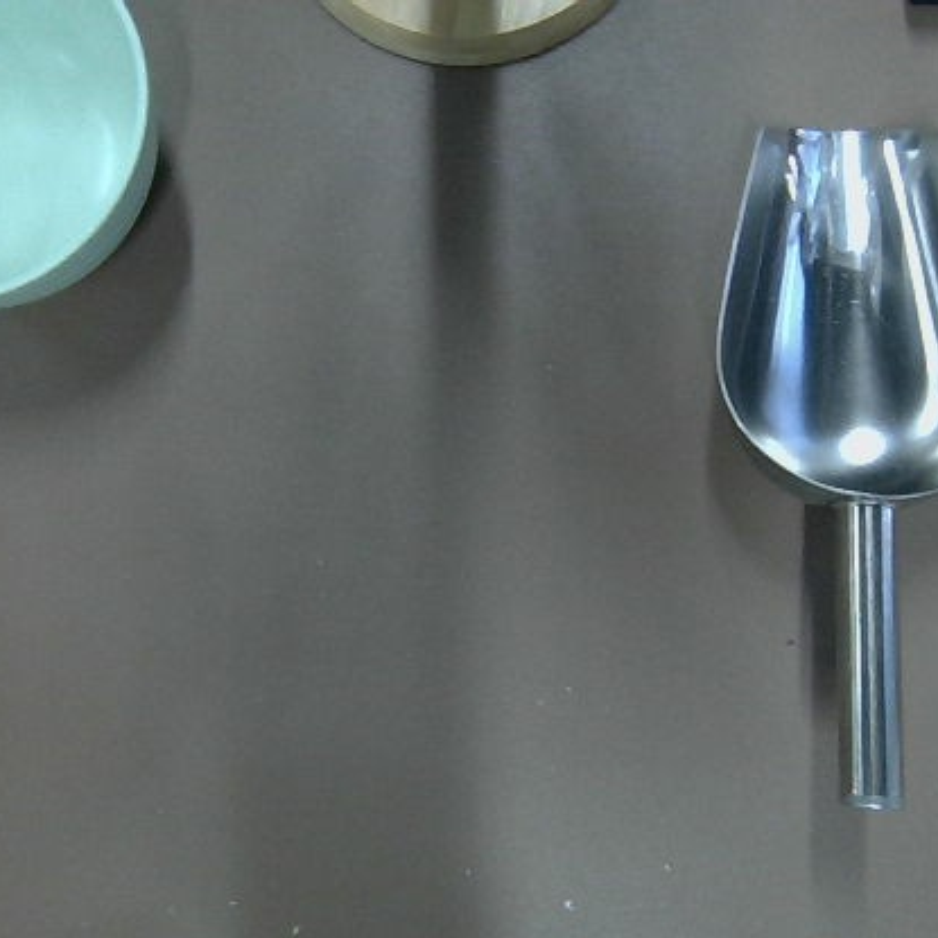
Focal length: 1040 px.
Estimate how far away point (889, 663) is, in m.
0.319
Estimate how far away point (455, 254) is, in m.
0.388
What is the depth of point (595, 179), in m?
0.387
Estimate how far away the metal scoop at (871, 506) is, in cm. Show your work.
Physical span ~ 23.1 cm
Edge pixels: (871, 132), (871, 808)
Span in pixels = 808 - 132 = 676 px
Depth = focal length * physical span / span in pixels = 1040 * 23.1 / 676 = 35.5 cm
